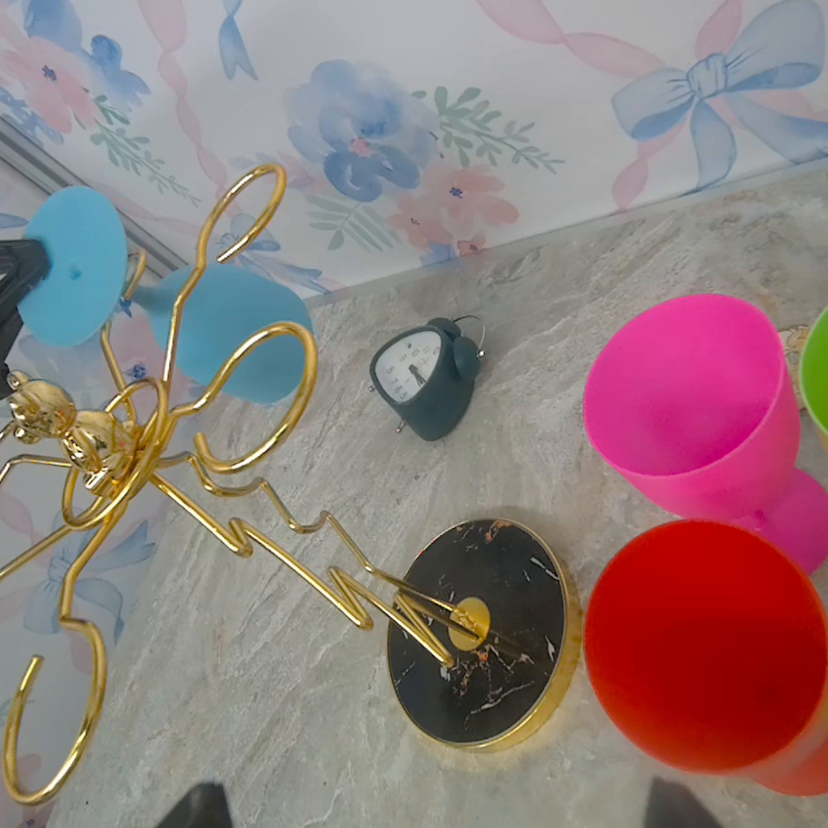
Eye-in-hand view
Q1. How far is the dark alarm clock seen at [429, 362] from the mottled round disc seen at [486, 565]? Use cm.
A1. ~17.7 centimeters

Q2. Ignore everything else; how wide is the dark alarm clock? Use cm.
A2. ~8.5 centimeters

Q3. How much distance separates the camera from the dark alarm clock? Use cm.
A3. ~54.5 centimeters

